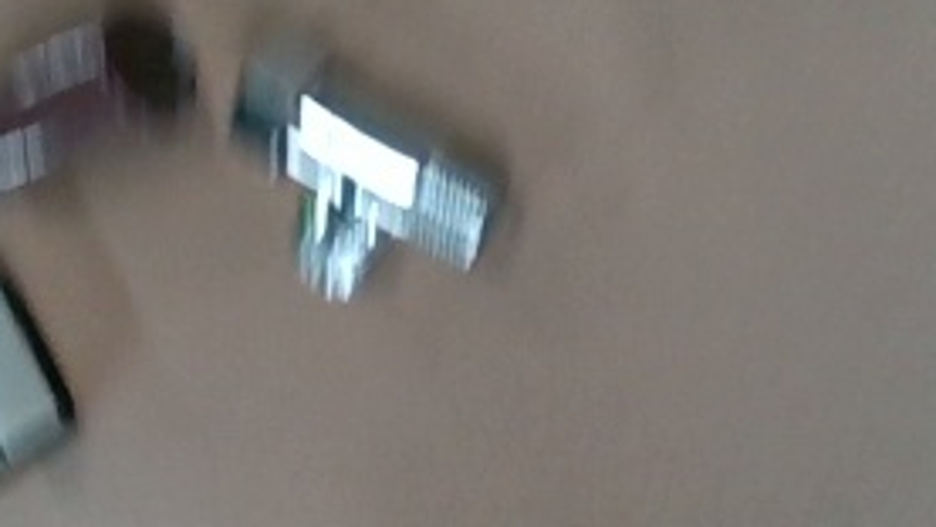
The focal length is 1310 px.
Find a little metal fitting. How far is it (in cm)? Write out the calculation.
Pixel: (383, 184)
Opposite edges: (235, 109), (456, 269)
Apparent size = sqrt((456 - 235)**2 + (269 - 109)**2) = 273 px
Physical size ~ 5.9 cm
Depth = focal length * physical size / apparent size = 1310 * 5.9 / 273 = 28.3 cm
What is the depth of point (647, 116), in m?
0.26
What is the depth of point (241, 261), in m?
0.31
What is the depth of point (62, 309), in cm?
34.3
